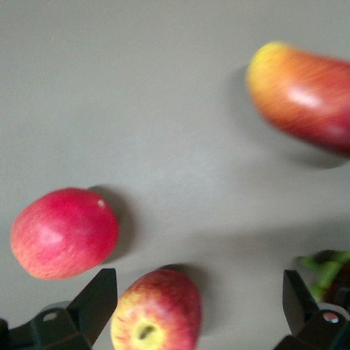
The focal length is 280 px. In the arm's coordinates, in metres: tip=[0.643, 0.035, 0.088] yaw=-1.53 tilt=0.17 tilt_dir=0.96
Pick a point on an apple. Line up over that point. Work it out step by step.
Apple: at (157, 310)
Going straight down, the gripper lands at: (220, 247)
Offset right in the image ~ -0.038 m
Offset up in the image ~ -0.031 m
Image right, in the arm's axes = (cos(yaw), sin(yaw)) = (cos(-1.53), sin(-1.53)) = (0.041, -0.999)
Image up, in the arm's axes = (-sin(yaw), cos(yaw)) = (0.999, 0.041)
Move = offset right * image right + offset up * image up = -0.038 * (0.041, -0.999) + (-0.031) * (0.999, 0.041) = (-0.033, 0.037) m
New position = tip + move = (0.643, 0.035) + (-0.033, 0.037) = (0.610, 0.072) m
Distance to move = sqrt((-0.033)**2 + 0.037**2) = 0.050 m
Lined up already (within 0.02 m)? 0.050 >= 0.02, so no
